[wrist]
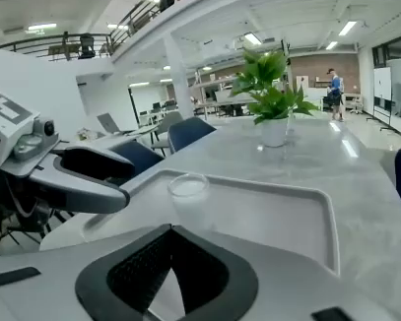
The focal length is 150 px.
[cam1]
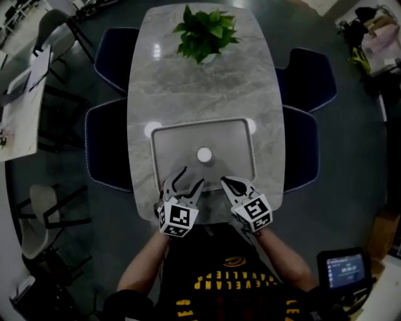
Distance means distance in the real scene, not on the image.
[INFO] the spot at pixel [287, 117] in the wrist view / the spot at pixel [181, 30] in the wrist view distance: 3226 millimeters
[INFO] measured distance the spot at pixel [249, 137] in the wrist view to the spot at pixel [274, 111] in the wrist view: 198 millimeters
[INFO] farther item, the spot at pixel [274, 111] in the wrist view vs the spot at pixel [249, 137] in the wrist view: The spot at pixel [249, 137] in the wrist view
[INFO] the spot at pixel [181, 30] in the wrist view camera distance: 2389 millimeters
